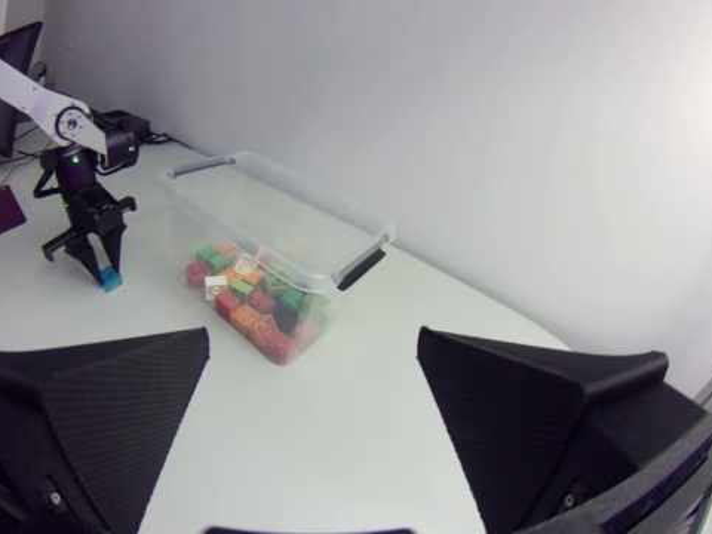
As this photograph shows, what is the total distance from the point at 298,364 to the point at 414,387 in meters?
0.165

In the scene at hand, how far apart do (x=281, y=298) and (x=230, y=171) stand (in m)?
0.265

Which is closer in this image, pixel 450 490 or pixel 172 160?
pixel 450 490

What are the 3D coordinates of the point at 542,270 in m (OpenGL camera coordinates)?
(0.398, -0.012, -0.643)

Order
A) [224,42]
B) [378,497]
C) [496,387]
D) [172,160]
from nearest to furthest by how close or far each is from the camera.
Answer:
[496,387] < [378,497] < [224,42] < [172,160]

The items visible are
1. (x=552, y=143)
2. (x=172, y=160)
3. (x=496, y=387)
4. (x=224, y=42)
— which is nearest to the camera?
(x=496, y=387)

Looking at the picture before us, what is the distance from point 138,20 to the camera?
775mm

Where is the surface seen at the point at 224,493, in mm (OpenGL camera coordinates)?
(-123, -230, -264)

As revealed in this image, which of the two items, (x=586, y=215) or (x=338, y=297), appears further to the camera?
(x=586, y=215)

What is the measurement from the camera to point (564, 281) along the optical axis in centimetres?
62.7

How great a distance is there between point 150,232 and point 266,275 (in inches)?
14.16

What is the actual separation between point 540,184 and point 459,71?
0.266 meters

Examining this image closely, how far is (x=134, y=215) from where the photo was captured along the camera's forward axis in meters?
0.566

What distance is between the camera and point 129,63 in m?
0.877

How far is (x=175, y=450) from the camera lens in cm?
28.0

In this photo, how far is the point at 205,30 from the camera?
70.7cm

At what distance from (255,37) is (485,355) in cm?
88.1

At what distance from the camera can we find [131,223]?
54.4 cm

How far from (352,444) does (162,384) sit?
0.343m

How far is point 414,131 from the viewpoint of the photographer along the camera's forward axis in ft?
2.095

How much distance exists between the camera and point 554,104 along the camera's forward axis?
0.495 m

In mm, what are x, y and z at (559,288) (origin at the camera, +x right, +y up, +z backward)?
(446, -51, -639)

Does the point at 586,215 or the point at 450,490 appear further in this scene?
the point at 586,215
